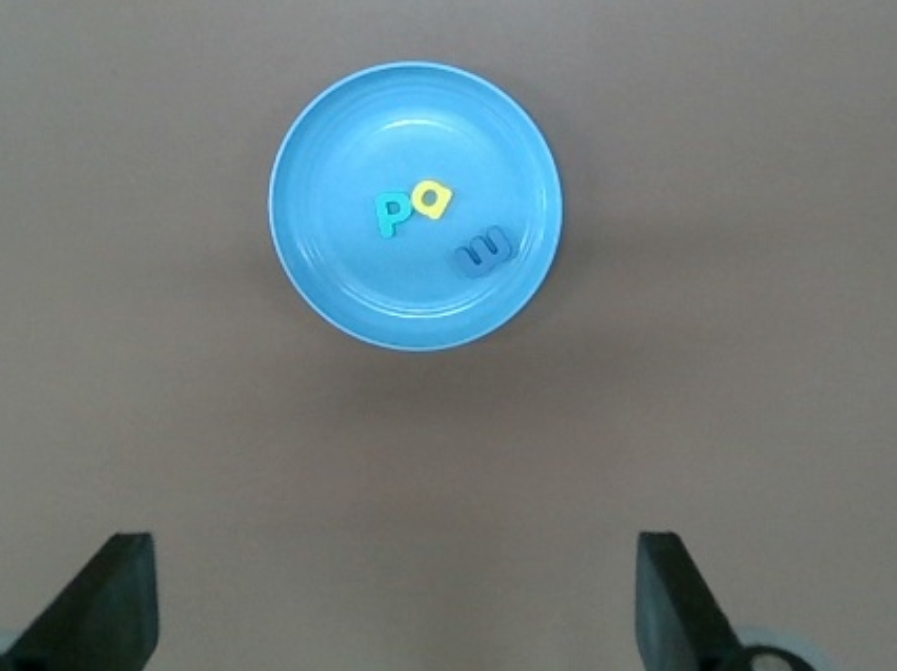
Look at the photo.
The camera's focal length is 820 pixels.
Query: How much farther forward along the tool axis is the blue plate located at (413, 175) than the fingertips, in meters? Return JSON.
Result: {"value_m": 0.409}
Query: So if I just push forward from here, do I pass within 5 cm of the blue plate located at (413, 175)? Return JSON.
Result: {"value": false}
